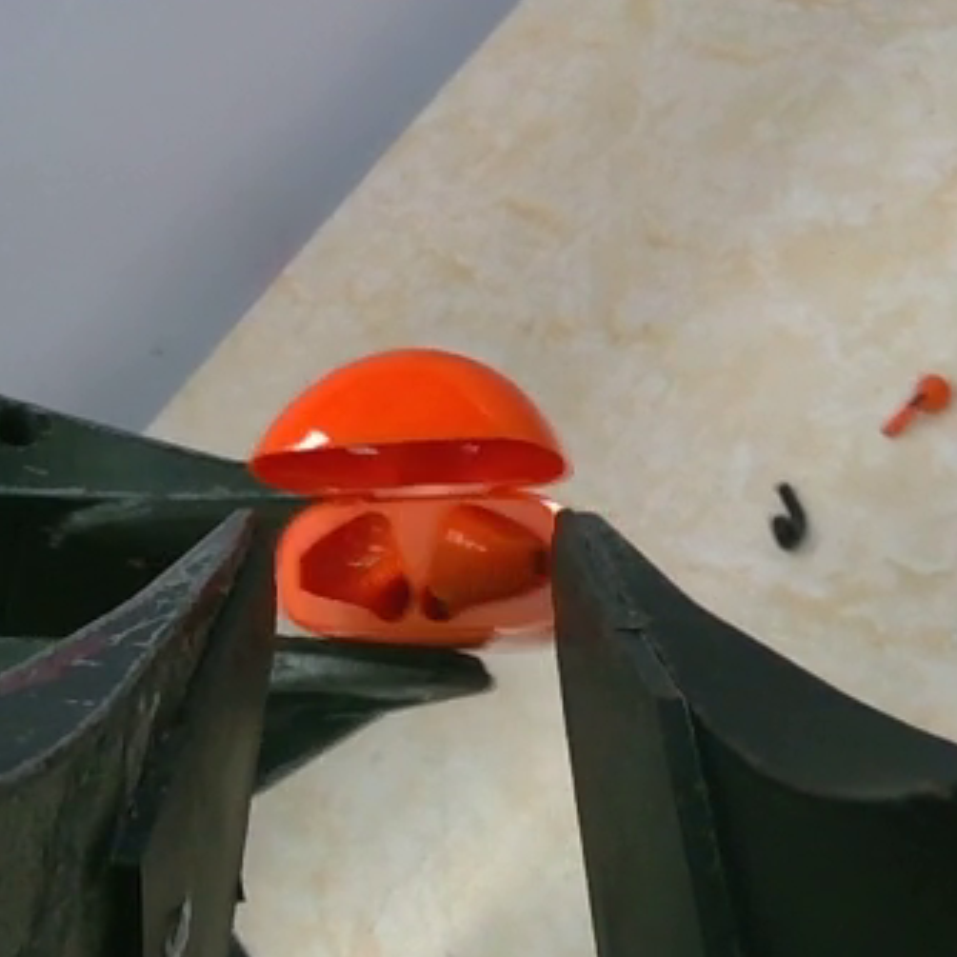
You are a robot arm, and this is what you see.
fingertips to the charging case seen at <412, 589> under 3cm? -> Yes.
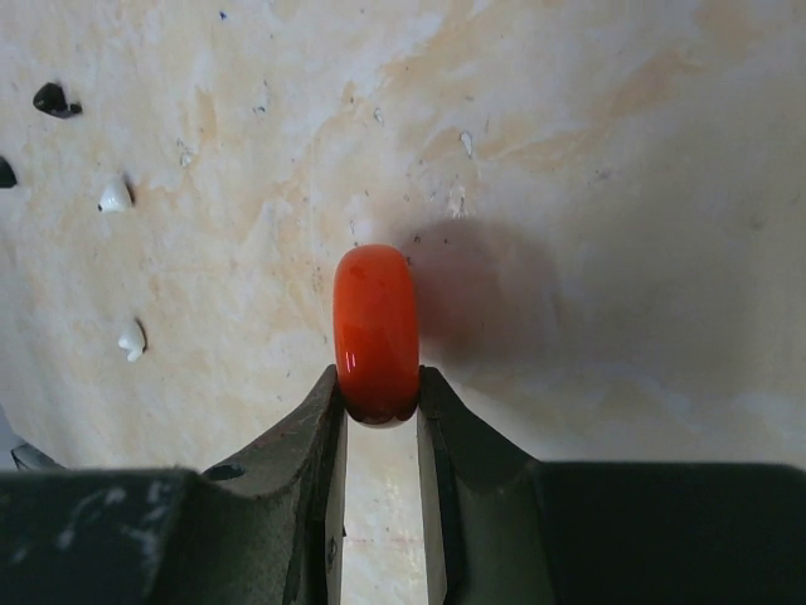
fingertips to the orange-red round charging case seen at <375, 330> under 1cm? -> No.
